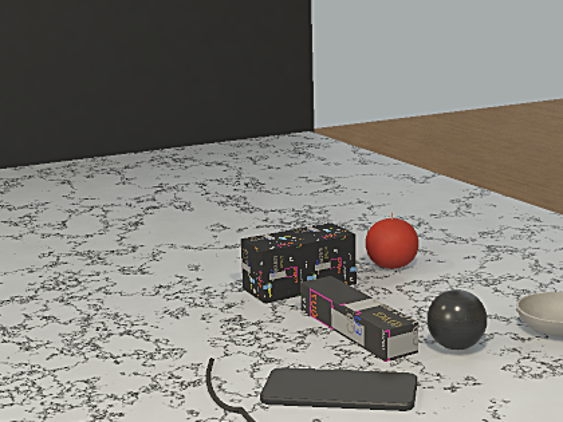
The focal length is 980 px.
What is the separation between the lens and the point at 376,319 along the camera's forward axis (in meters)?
1.075

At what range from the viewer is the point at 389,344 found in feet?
3.453

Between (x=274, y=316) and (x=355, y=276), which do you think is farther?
(x=355, y=276)

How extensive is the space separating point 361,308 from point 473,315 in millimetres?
132

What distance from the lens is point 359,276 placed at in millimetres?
1327

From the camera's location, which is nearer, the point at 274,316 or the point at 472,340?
the point at 472,340

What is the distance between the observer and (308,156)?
81.76 inches

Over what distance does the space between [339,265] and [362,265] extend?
99mm

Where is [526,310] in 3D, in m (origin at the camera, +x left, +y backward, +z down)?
(-0.288, -1.146, 0.117)

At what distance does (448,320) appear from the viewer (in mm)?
1047

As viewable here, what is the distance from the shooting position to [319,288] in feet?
3.861

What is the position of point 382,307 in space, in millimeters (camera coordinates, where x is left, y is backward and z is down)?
(-115, -1110, 109)

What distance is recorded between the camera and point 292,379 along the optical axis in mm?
1003

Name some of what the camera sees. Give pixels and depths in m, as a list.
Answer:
- bowl (559, 311): 1.155 m
- box (296, 260): 1.247 m

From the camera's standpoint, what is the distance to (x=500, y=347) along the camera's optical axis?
3.545 feet

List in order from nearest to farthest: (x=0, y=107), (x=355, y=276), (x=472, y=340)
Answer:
(x=472, y=340)
(x=355, y=276)
(x=0, y=107)

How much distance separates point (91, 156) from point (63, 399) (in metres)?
1.178

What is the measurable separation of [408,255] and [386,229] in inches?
1.79
